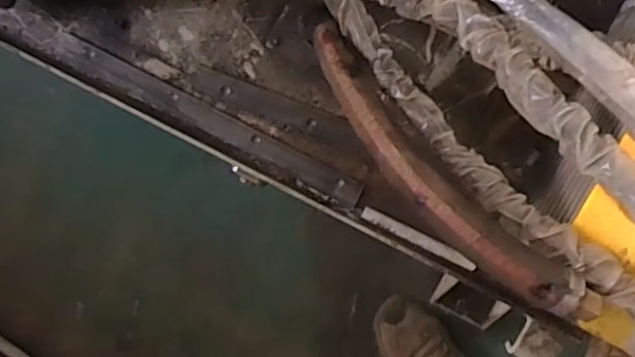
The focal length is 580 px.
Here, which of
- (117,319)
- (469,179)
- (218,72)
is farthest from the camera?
(117,319)

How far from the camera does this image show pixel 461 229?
0.454 metres

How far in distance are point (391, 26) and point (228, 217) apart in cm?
53.9

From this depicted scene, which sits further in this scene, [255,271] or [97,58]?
[255,271]

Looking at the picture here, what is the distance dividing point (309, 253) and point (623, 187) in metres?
0.654

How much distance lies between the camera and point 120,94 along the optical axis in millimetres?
687

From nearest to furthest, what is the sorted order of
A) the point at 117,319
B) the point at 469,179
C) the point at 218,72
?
the point at 469,179, the point at 218,72, the point at 117,319

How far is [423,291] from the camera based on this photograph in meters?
0.980

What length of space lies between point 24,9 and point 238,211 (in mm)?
509

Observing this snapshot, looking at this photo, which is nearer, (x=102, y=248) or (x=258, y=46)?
(x=258, y=46)

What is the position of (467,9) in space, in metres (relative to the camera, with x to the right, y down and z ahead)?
(0.137, -0.155, 0.534)

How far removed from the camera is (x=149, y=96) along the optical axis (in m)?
0.693

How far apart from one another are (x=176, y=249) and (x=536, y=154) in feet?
2.201

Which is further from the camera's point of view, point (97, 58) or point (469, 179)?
point (97, 58)

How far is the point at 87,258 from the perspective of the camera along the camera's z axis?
42.14 inches

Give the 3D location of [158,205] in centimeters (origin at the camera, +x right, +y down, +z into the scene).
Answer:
(-29.6, 5.0, 108.8)

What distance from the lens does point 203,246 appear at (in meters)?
1.069

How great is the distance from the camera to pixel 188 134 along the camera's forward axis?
68.1 centimetres

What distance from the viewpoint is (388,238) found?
673 mm

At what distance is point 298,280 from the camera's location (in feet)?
3.491

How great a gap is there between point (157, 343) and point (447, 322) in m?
0.520

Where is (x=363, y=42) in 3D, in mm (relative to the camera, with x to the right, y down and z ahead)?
(45, -134, 575)

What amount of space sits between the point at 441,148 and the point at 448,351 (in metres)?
0.544
